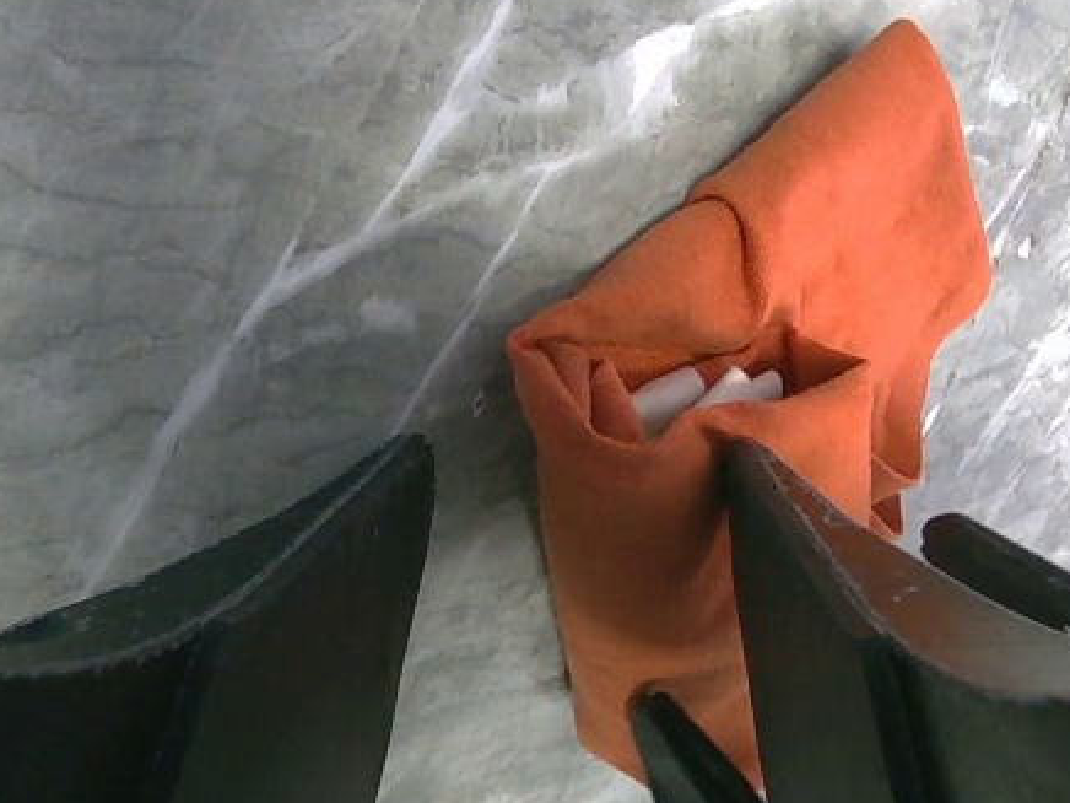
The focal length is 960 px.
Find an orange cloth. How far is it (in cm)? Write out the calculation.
Pixel: (825, 259)
Endpoints: (569, 674), (924, 40)
Size in the image = √((924 - 569)² + (674 - 40)²) = 727 px
Actual size ≈ 12.7 cm
Distance = focal length × actual size / size in the image = 960 × 12.7 / 727 = 16.8 cm
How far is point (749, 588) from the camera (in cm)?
13.0
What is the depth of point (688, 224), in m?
0.156
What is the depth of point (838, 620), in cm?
8.1
